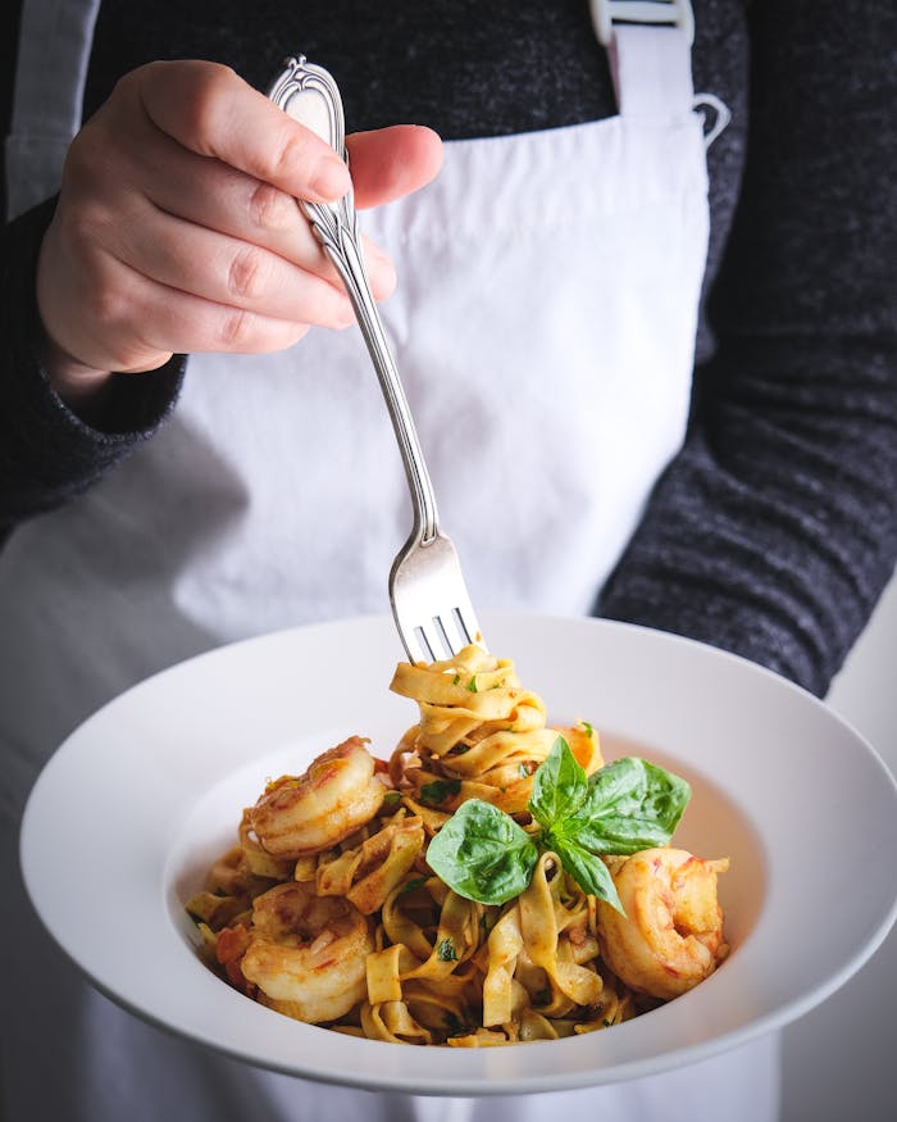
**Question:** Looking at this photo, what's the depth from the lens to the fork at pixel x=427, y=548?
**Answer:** 54.3 cm.

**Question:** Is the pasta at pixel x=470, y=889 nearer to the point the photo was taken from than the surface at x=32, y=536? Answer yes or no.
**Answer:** Yes.

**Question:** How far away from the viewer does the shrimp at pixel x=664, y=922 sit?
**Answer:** 48.7 cm.

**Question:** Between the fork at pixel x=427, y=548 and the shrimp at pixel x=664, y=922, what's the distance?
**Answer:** 13.6 cm.

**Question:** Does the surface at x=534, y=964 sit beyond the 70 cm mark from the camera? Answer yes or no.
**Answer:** No.

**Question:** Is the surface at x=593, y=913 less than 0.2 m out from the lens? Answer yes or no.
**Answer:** No.

